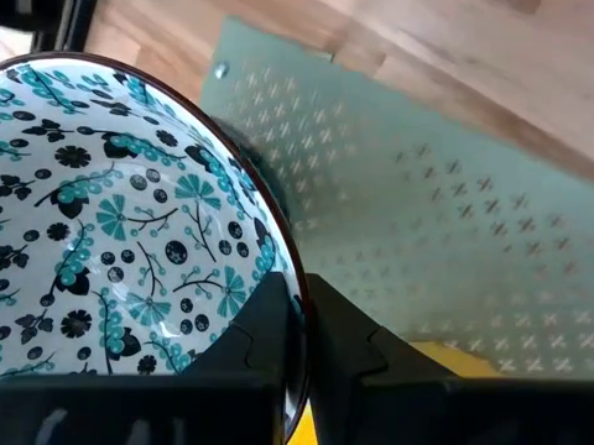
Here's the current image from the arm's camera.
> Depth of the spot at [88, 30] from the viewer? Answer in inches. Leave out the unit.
20
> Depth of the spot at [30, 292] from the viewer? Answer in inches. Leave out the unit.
6
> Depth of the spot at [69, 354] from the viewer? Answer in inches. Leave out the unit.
6
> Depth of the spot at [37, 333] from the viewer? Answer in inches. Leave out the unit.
6
